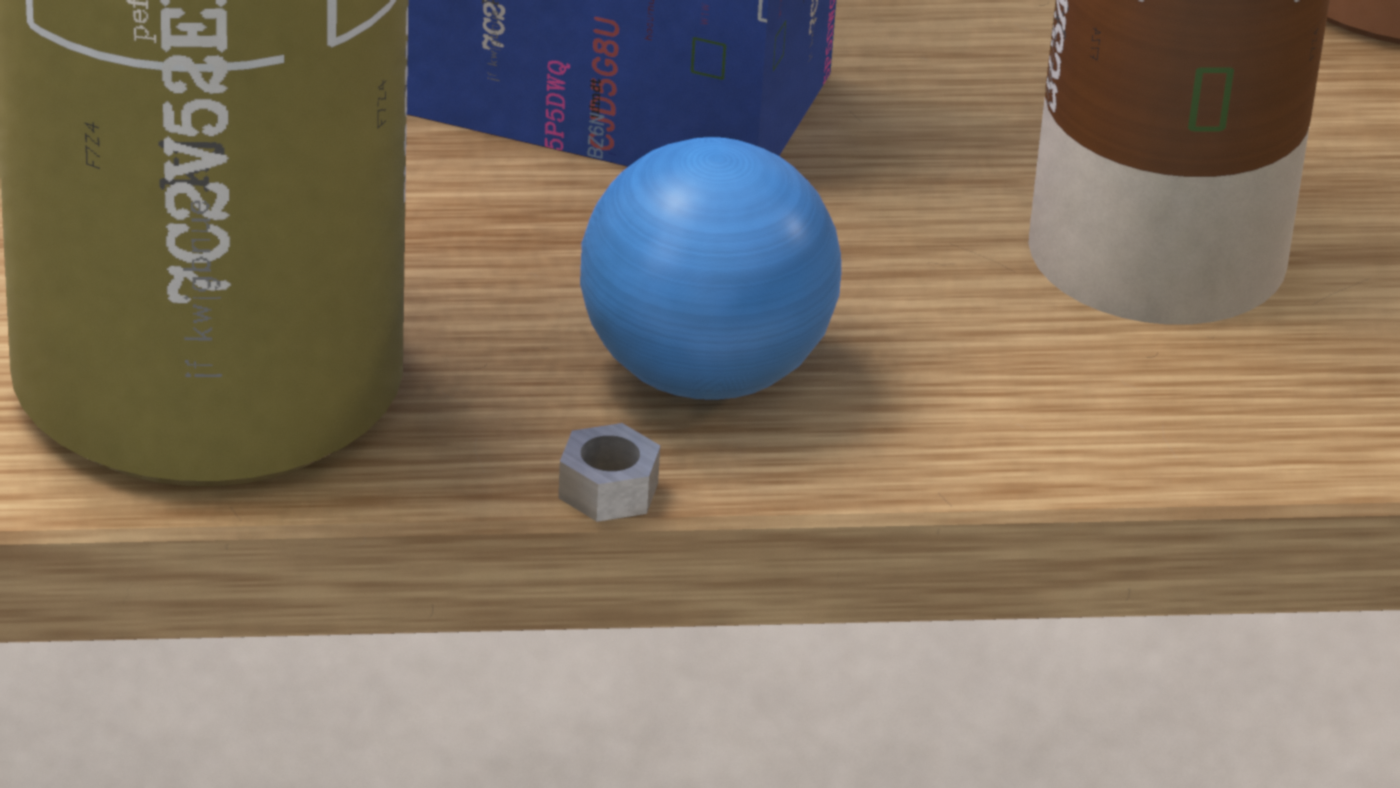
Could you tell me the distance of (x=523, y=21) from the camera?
1027mm

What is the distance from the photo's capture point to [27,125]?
0.892 metres

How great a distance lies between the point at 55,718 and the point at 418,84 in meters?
1.220

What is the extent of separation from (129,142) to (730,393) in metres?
0.149

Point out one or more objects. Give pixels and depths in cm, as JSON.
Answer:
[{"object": "ball", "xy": [710, 268], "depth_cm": 93.0}]

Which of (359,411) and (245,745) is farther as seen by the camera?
(245,745)

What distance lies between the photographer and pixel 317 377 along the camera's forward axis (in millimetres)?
921

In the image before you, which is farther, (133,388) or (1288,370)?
(1288,370)

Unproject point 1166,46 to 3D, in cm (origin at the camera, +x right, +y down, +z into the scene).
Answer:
(10.1, -7.5, 95.8)

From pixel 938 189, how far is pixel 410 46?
129 millimetres

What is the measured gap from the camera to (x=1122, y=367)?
3.235ft

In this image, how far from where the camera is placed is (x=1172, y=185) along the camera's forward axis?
97.8cm

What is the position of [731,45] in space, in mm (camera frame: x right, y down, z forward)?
(7, -80, 1011)

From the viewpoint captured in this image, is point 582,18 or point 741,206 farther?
point 582,18

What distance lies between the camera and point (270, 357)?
35.87 inches

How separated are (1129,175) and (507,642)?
4.361ft

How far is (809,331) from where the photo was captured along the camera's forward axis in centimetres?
94.6

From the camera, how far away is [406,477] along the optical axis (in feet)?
3.085
